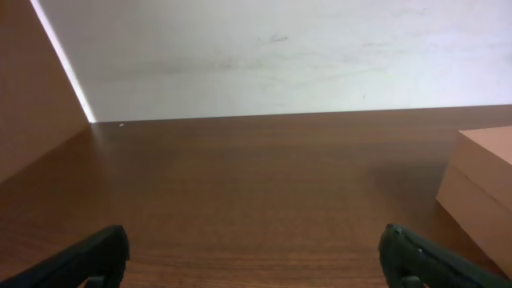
How close are the fingertips to the box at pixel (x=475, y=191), distance-wise? [inches] Format: JSON -> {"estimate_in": 11.4}
